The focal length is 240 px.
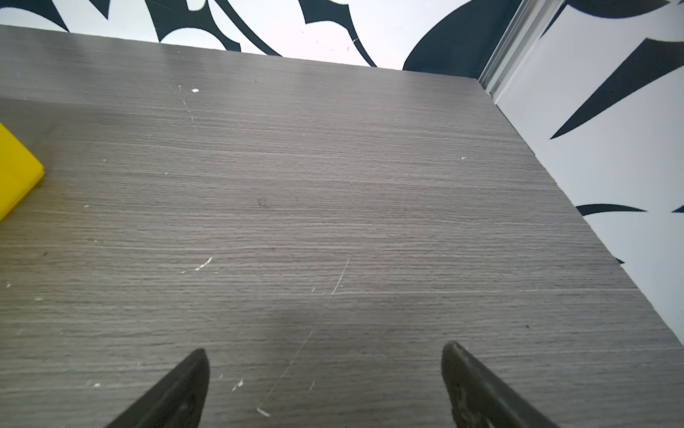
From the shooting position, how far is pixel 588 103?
280 mm

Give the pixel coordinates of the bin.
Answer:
(14, 174)

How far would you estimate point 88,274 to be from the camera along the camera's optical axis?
14.7 centimetres

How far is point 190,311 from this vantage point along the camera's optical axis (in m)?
0.141

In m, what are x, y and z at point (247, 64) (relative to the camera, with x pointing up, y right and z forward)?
(0.202, -0.125, 0.350)

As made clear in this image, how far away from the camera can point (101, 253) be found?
15.6cm

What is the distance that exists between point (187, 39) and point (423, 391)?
487 millimetres

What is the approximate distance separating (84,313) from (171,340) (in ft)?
0.172

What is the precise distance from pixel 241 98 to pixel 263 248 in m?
0.202

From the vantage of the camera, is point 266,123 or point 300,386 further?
point 266,123

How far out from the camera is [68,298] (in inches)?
5.46

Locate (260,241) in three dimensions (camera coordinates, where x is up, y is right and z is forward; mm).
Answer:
(-20, -53, 174)

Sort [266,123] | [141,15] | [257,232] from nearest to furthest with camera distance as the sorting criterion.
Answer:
[257,232] → [266,123] → [141,15]

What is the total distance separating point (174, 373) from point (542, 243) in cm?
27.3

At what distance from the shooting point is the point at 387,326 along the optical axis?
0.150 metres

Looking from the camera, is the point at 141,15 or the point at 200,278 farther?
the point at 141,15

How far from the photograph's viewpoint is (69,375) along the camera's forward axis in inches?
4.68

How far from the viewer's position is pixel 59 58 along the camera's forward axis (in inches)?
11.71
